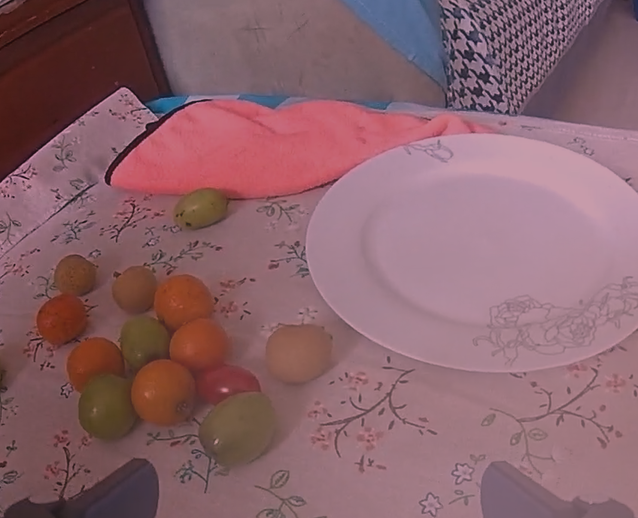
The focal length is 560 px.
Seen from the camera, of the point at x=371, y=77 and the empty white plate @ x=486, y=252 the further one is the point at x=371, y=77.
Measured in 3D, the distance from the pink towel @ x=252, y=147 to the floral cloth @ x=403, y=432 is 24.8 centimetres.
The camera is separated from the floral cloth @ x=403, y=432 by 23.1 centimetres.
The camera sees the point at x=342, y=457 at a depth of 22.7 centimetres.
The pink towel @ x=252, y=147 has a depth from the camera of 40.4 centimetres.
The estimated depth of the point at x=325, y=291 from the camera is 28.6 centimetres.
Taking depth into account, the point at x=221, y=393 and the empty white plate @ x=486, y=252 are 16.3 centimetres apart.
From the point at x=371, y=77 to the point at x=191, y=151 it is 18.1 centimetres.
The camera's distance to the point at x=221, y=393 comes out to 24.5 centimetres.
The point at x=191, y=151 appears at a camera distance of 42.4 centimetres.
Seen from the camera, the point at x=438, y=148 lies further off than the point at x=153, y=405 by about 13.6 centimetres.
